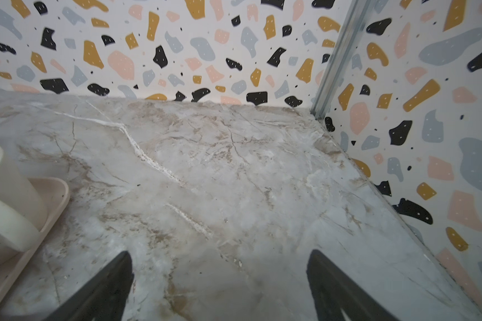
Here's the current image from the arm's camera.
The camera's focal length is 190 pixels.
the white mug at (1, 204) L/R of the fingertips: left
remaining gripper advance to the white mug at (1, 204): 4.7 cm
